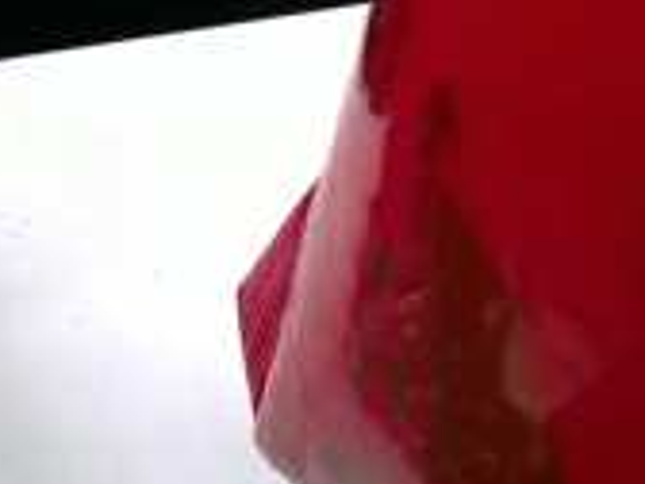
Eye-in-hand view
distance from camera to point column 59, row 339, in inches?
9.7
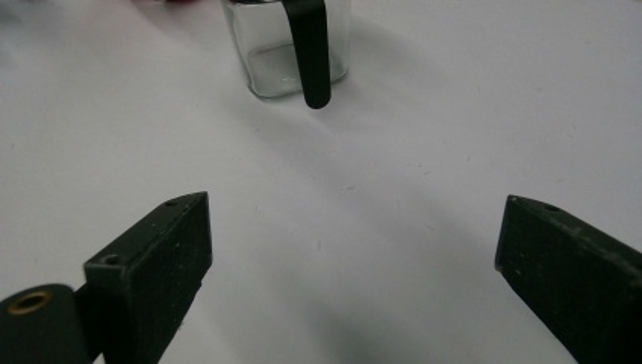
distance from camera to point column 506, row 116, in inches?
8.0
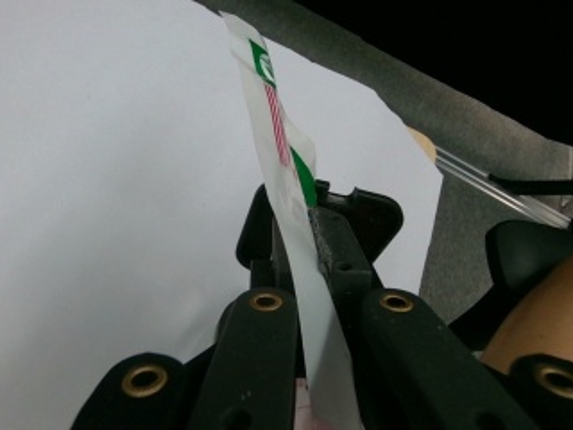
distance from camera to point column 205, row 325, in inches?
11.4
